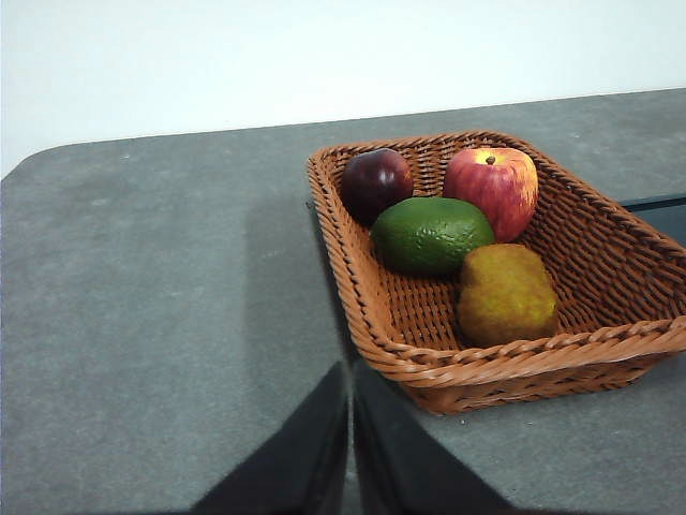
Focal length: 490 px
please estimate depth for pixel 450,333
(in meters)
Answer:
0.300
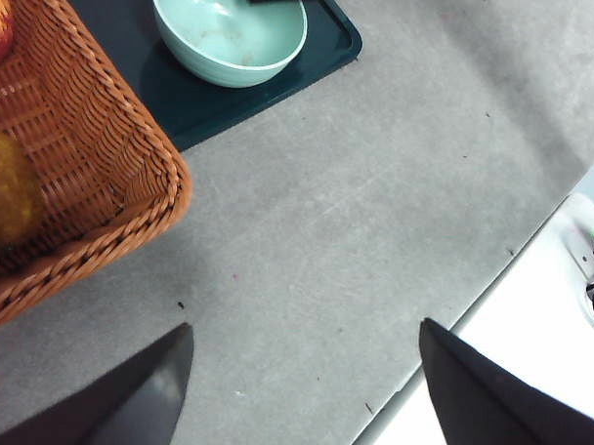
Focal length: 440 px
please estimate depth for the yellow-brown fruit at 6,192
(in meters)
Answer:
0.245
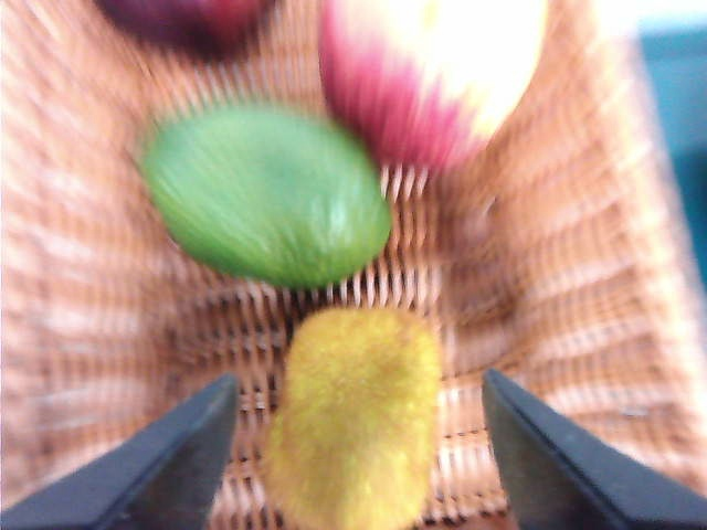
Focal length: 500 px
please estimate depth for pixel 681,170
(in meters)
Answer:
0.226
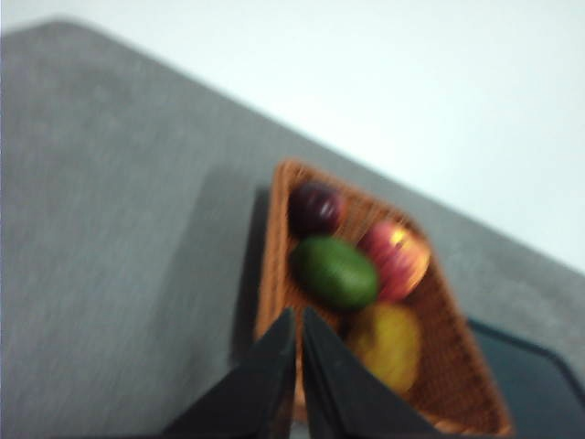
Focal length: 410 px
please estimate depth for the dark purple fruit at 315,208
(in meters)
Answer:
0.411
